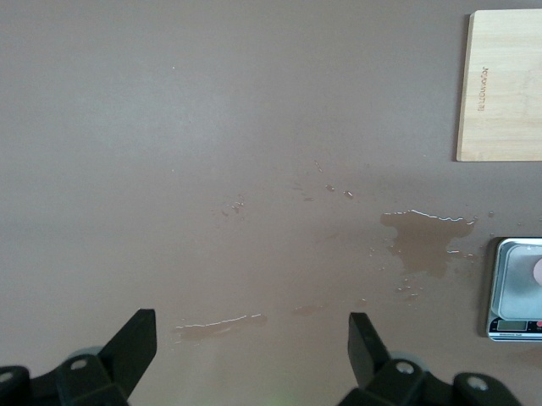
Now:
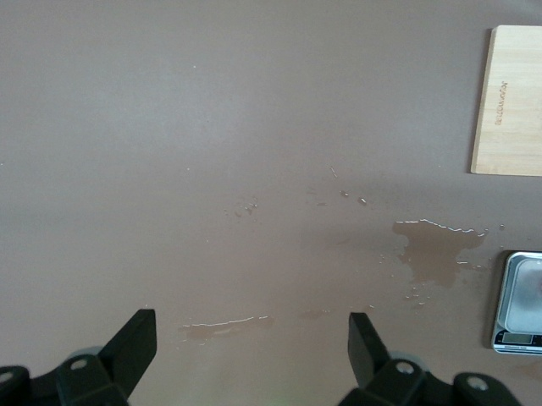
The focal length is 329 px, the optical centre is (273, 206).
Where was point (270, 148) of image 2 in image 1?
[253, 145]
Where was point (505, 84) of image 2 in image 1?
[486, 69]
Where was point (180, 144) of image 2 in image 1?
[164, 145]
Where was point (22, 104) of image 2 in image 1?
[4, 113]
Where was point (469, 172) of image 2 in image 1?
[455, 160]
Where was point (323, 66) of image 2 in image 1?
[302, 60]
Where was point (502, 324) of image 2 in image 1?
[496, 312]
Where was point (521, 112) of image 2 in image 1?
[503, 98]
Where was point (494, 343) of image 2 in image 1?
[488, 332]
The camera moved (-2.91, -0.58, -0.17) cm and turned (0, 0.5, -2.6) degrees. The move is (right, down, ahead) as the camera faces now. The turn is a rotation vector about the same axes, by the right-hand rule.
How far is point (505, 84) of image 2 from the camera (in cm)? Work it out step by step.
Match in image 1: (486, 69)
Lens distortion: small
With the camera's turn undone = (486, 69) rotated by (0, -0.5, 2.6) degrees = (488, 79)
Disparity in x = 488 - 505 = -17 px
Pixels from centre = 488 - 273 = 215 px
Depth = (focal length * move right - pixels from centre * move ahead) / disparity = (329 * (-2.91) - 215 * (-0.17)) / (-17) = (-957.39 - (-36.55)) / (-17) = -920.84 / (-17) = 54.2 cm
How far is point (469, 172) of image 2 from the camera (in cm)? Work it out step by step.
Match in image 1: (455, 160)
Lens distortion: small
With the camera's turn undone = (455, 160) rotated by (0, -0.5, 2.6) degrees = (453, 168)
Disparity in x = 453 - 469 = -16 px
Pixels from centre = 453 - 273 = 180 px
Depth = (focal length * move right - pixels from centre * move ahead) / disparity = (329 * (-2.91) - 180 * (-0.17)) / (-16) = (-957.39 - (-30.6)) / (-16) = -926.79 / (-16) = 57.9 cm
